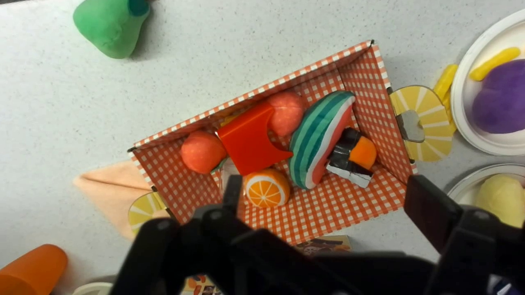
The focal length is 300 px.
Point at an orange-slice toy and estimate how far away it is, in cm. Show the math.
Position in the image: (268, 190)
Edges: (263, 170), (270, 207)
Span in pixels = √((270 - 263)² + (207 - 170)²) = 38 px
Real span ≈ 5.0 cm
Depth = focal length × real span / span in pixels = 300 × 5.0 / 38 = 39.5 cm
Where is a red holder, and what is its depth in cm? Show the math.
Position in the image: (252, 141)
Edges: (241, 113), (268, 167)
Span in pixels = √((268 - 241)² + (167 - 113)²) = 60 px
Real span ≈ 7.4 cm
Depth = focal length × real span / span in pixels = 300 × 7.4 / 60 = 37.0 cm
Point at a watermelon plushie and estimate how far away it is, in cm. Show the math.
Position in the image: (318, 139)
Edges: (293, 183), (339, 90)
Span in pixels = √((339 - 293)² + (183 - 90)²) = 104 px
Real span ≈ 12.7 cm
Depth = focal length × real span / span in pixels = 300 × 12.7 / 104 = 36.6 cm
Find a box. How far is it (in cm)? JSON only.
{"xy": [379, 110], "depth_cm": 31.5}
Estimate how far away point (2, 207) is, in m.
0.463
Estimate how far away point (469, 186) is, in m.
0.411
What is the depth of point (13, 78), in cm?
39.3
